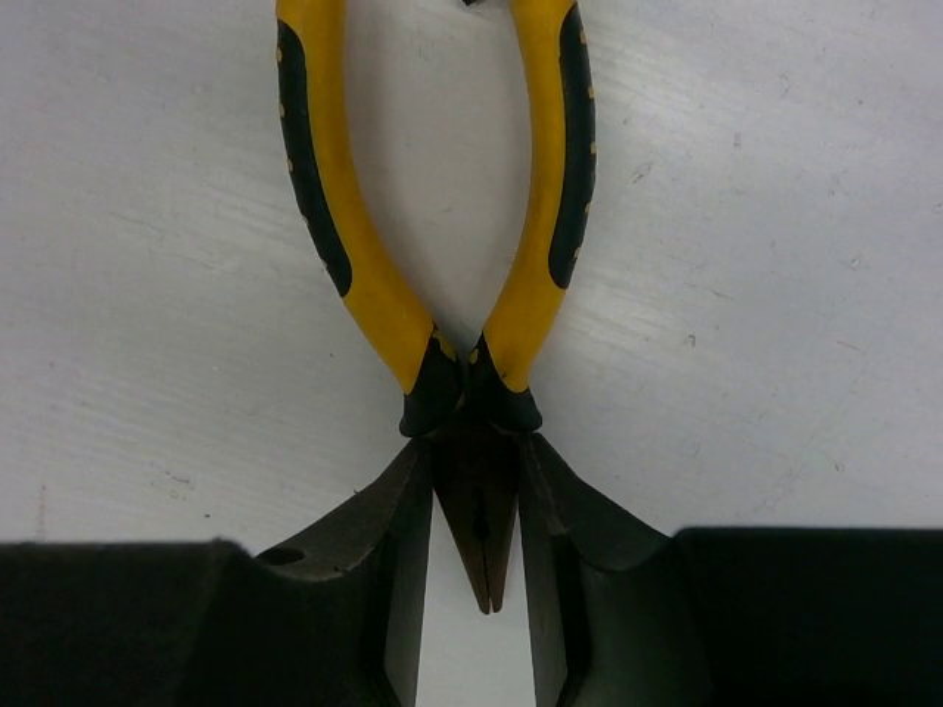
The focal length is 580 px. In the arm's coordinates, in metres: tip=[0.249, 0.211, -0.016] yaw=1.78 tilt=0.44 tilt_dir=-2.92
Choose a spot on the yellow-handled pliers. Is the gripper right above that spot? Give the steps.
Yellow-handled pliers: pixel (476, 405)
Spot straight below the gripper: (470, 448)
Error right in the image ≈ 0.002 m
Error up in the image ≈ 0.018 m
Image right, in the arm's axes = (cos(yaw), sin(yaw)) = (cos(1.78), sin(1.78)) = (-0.208, 0.978)
Image up, in the arm's axes = (-sin(yaw), cos(yaw)) = (-0.978, -0.208)
Move = error right × image right + error up × image up = 0.002 × (-0.208, 0.978) + 0.018 × (-0.978, -0.208) = (-0.018, -0.002) m
Target = tip + move = (0.249, 0.211) + (-0.018, -0.002) = (0.231, 0.209) m
Distance to move = √((-0.018)² + (-0.002)²) = 0.018 m
Lined up (within 0.02 m)? 0.018 < 0.02, so yes
